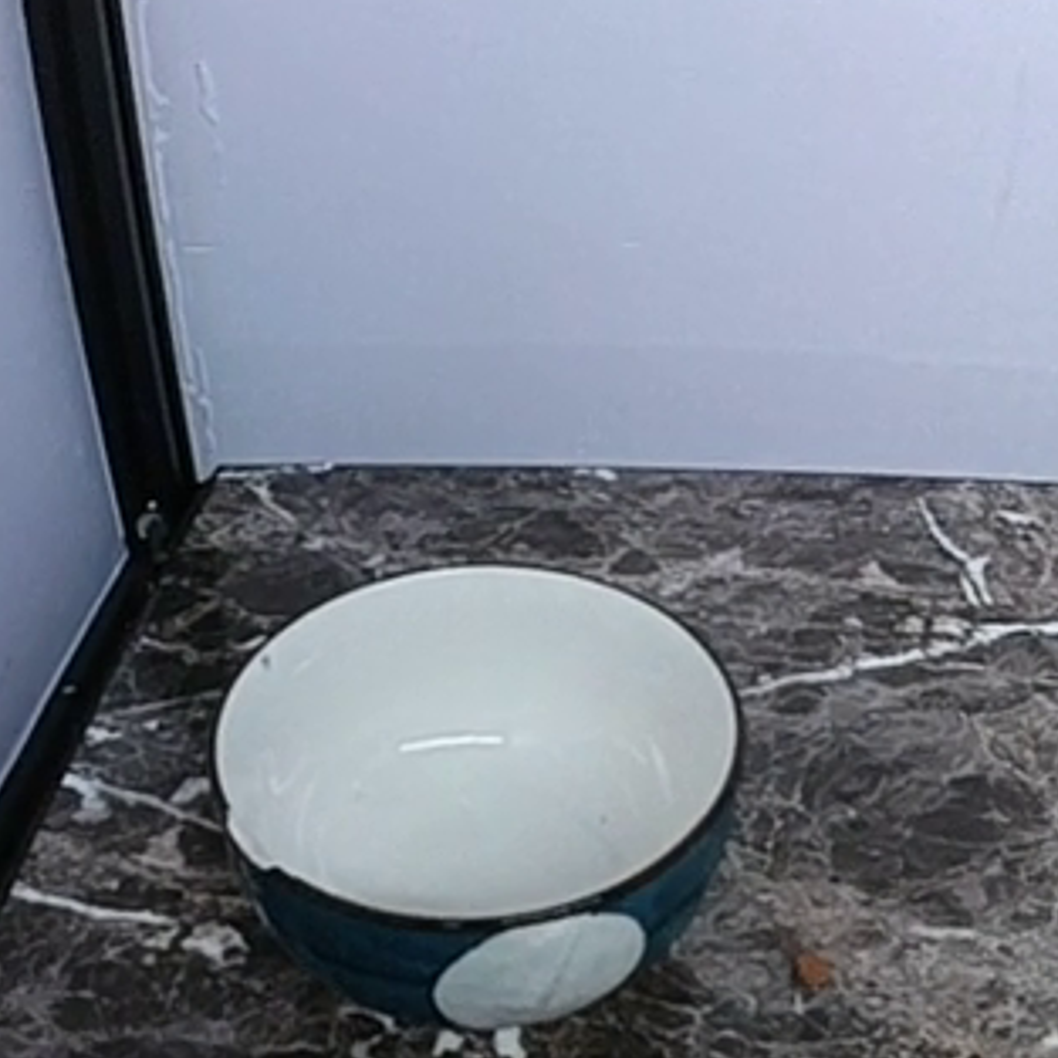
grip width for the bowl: 10.4cm
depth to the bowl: 28.1cm
